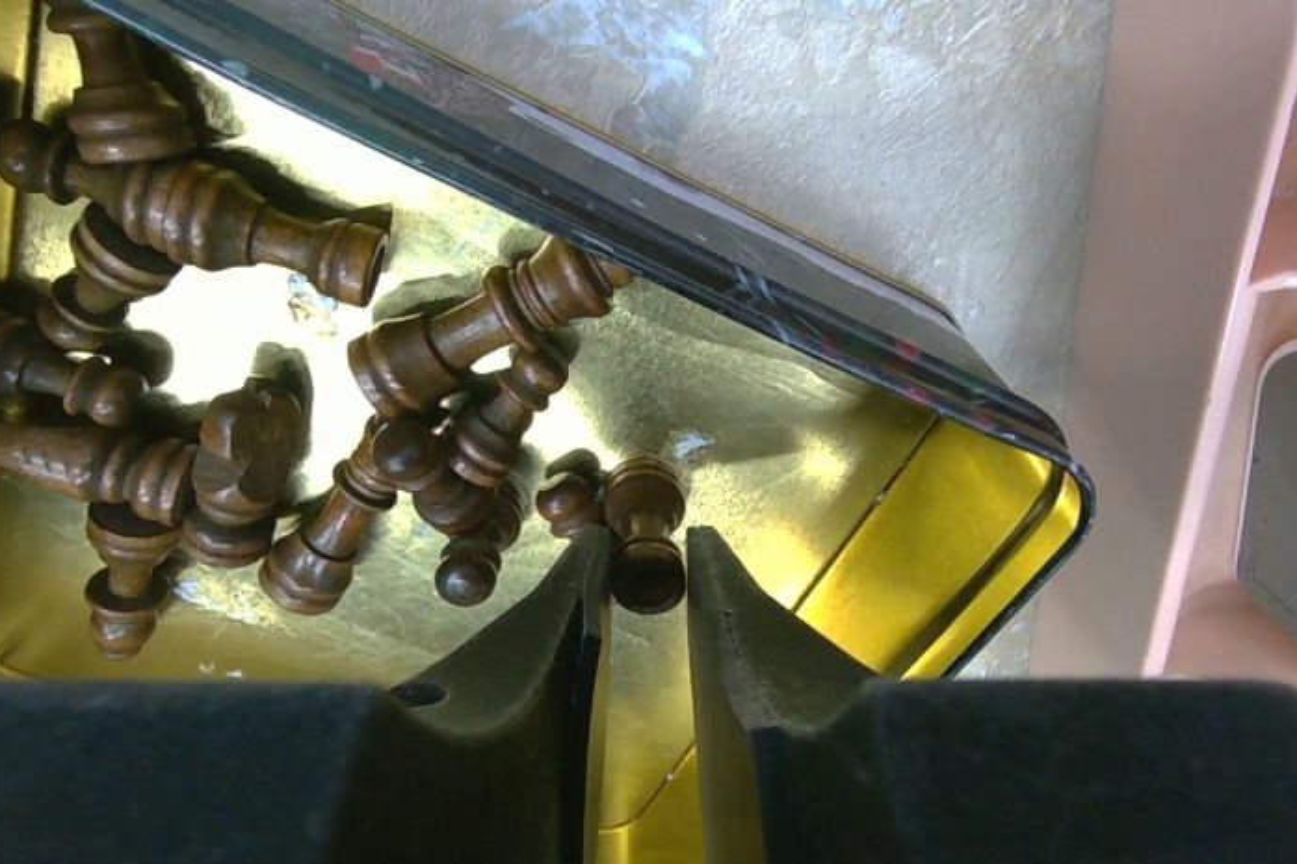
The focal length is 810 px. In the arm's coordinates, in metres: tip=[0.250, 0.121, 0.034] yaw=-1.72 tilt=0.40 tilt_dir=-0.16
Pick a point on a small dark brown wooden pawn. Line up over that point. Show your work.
Small dark brown wooden pawn: pixel (0, 357)
Where the gripper would land: (649, 541)
Error right in the picture ≈ -0.109 m
Error up in the picture ≈ 0.035 m
Picture right, in the arm's axes = (cos(yaw), sin(yaw)) = (cos(-1.72), sin(-1.72)) = (-0.149, -0.989)
Picture up, in the arm's axes = (-sin(yaw), cos(yaw)) = (0.989, -0.149)
Move = error right * picture right + error up * picture up = -0.109 * (-0.149, -0.989) + 0.035 * (0.989, -0.149) = (0.051, 0.103) m
Goal = tip + move = (0.250, 0.121) + (0.051, 0.103) = (0.301, 0.224) m
Length of the move = sqrt(0.051^2 + 0.103^2) = 0.115 m
Already lined up (within 0.02 m)? 0.115 >= 0.02, so no
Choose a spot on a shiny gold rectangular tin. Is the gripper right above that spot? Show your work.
Shiny gold rectangular tin: pixel (896, 521)
Where the gripper would land: (649, 541)
Error right in the picture ≈ 0.052 m
Error up in the picture ≈ -0.006 m (measured parallel to the ground, though from here the point appears above the landing spot)
Picture right, in the arm's axes = (cos(yaw), sin(yaw)) = (cos(-1.72), sin(-1.72)) = (-0.149, -0.989)
Picture up, in the arm's axes = (-sin(yaw), cos(yaw)) = (0.989, -0.149)
Move = error right * picture right + error up * picture up = 0.052 * (-0.149, -0.989) + (-0.006) * (0.989, -0.149) = (-0.014, -0.051) m
Goal = tip + move = (0.250, 0.121) + (-0.014, -0.051) = (0.236, 0.070) m
Length of the move = sqrt((-0.014)^2 + (-0.051)^2) = 0.053 m
Lined up (within 0.02 m)? 0.053 >= 0.02, so no
